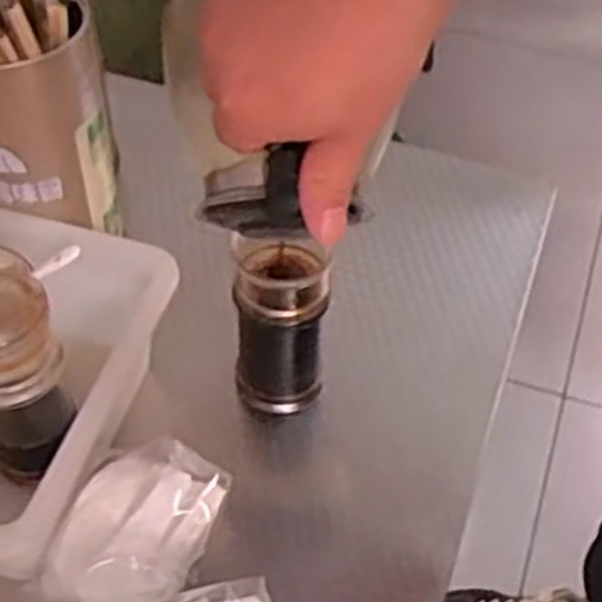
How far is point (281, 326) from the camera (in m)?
0.56
